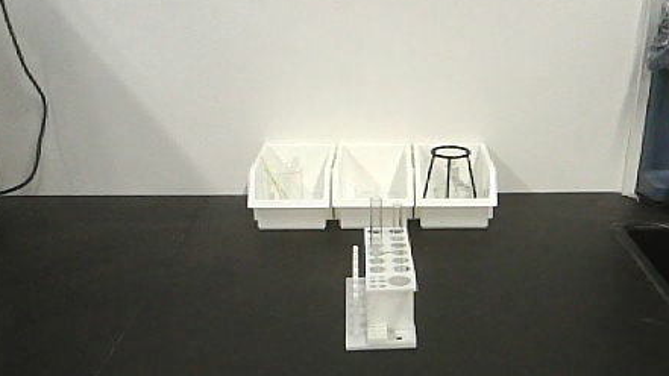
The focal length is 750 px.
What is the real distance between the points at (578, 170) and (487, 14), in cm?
38.1
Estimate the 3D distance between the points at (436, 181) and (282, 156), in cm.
32.7
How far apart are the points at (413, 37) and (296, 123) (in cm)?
29.7
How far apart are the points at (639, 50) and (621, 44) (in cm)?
3.9
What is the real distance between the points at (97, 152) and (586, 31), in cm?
105.1
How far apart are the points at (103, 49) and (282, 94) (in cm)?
36.9
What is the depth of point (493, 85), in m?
1.534
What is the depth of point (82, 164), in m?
1.603
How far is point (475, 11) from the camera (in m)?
1.471
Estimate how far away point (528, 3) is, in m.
1.469
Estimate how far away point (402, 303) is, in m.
1.050
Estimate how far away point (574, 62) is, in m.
1.524
